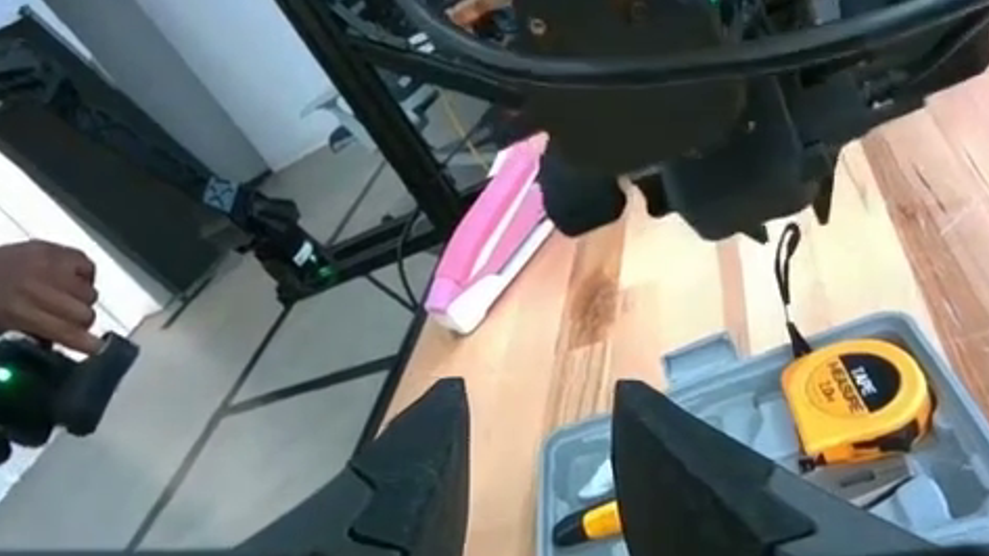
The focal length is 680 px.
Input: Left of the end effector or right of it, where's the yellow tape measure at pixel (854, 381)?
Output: Right
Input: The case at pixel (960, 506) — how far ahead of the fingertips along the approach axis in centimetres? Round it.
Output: Roughly 12cm
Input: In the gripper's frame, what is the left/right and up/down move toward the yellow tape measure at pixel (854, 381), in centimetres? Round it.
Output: 15cm right / 9cm down
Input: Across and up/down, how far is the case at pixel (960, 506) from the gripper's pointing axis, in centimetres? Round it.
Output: 17cm right / 11cm down
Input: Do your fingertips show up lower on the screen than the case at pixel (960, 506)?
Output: No
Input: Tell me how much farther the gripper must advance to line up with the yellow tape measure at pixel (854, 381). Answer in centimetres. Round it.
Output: Roughly 18cm
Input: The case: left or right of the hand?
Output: Right
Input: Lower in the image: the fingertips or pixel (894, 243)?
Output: The fingertips
